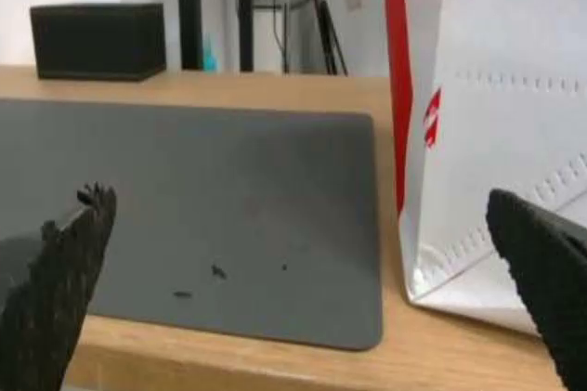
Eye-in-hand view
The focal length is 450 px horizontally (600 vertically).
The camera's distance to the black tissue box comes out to 0.785 m.
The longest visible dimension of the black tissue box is 0.227 m.
